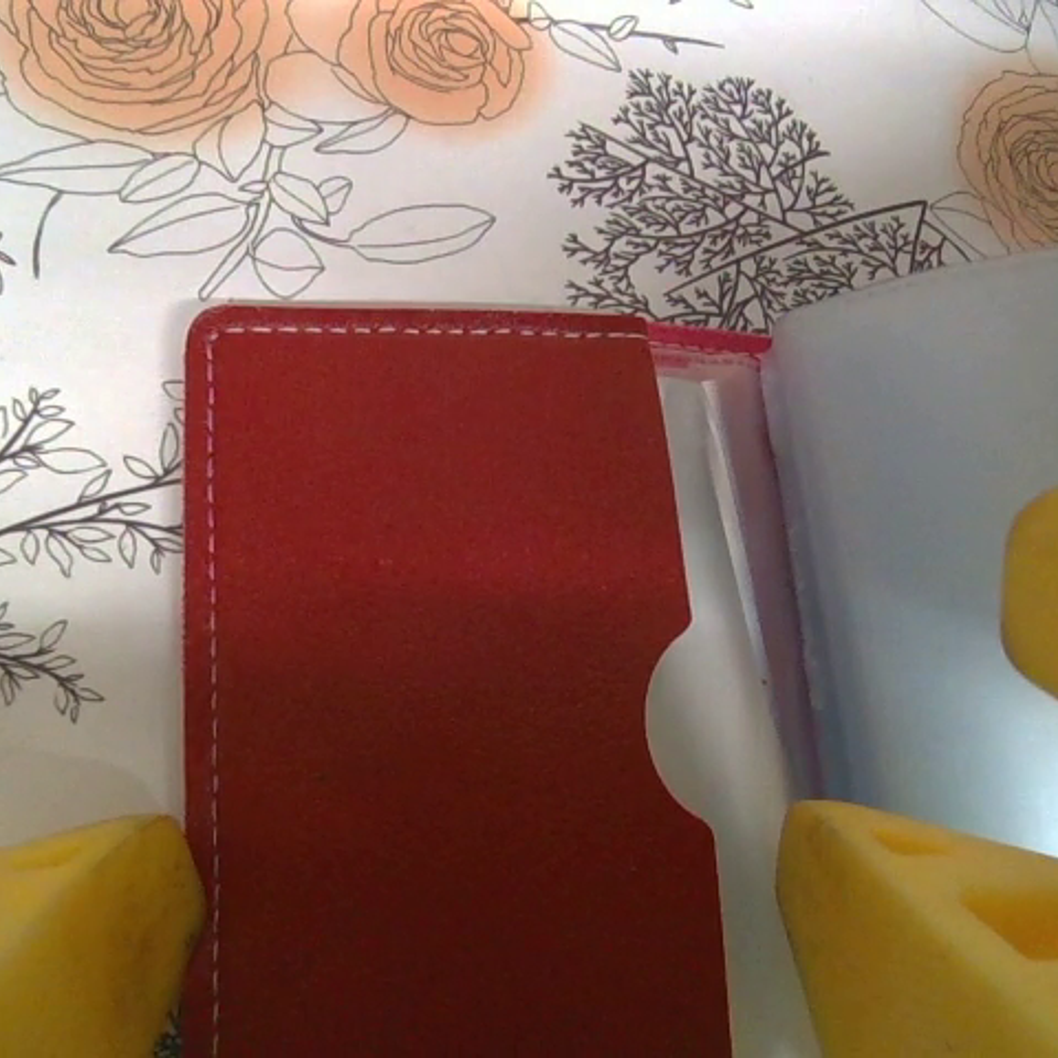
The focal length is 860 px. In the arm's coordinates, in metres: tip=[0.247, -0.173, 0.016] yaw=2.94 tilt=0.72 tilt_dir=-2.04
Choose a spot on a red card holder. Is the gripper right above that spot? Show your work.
Red card holder: pixel (437, 596)
Spot straight below the gripper: (478, 844)
Gap right in the picture ≈ -0.005 m
Gap up in the picture ≈ 0.026 m
Picture right, in the arm's axes = (cos(yaw), sin(yaw)) = (cos(2.94), sin(2.94)) = (-0.980, 0.200)
Picture up, in the arm's axes = (-sin(yaw), cos(yaw)) = (-0.200, -0.980)
Move = gap right * picture right + gap up * picture up = -0.005 * (-0.980, 0.200) + 0.026 * (-0.200, -0.980) = (0.000, -0.026) m
New position = tip + move = (0.247, -0.173) + (0.000, -0.026) = (0.247, -0.199) m
Length of the move = sqrt(0.000^2 + (-0.026)^2) = 0.026 m
Lined up (within 0.02 m)? 0.026 >= 0.02, so no
